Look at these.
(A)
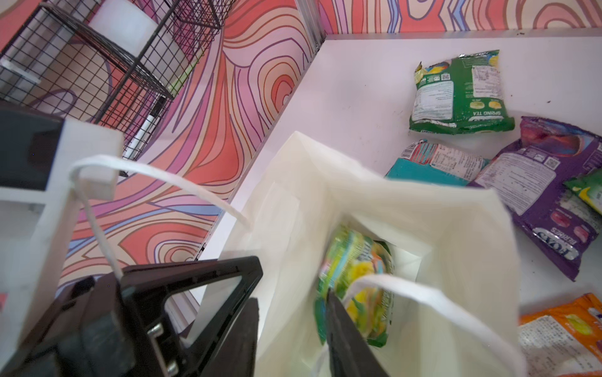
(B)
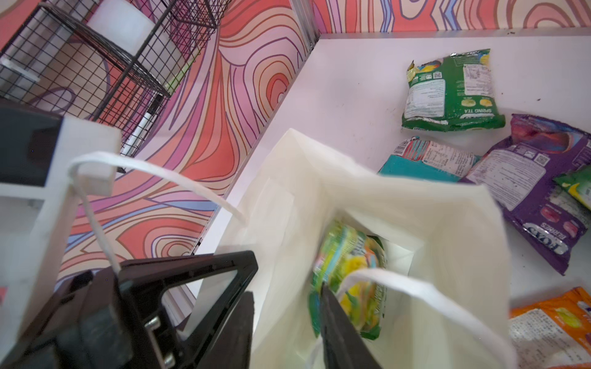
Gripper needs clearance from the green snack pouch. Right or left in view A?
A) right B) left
B)

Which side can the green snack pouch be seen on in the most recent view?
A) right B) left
A)

